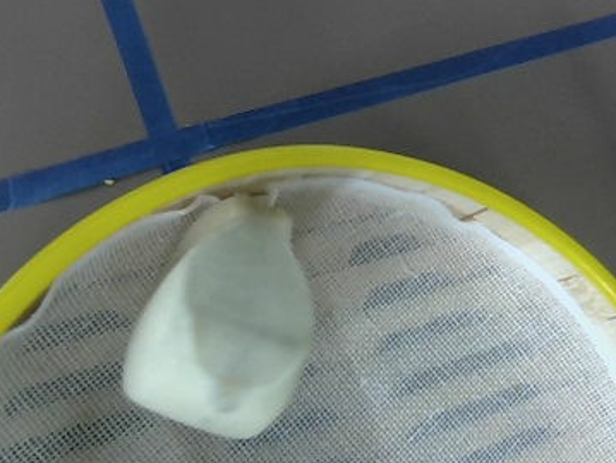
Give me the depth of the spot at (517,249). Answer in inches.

9.4

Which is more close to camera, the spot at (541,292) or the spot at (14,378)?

spot at (14,378)

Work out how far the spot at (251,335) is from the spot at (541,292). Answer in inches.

4.2

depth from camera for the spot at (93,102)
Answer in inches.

10.2

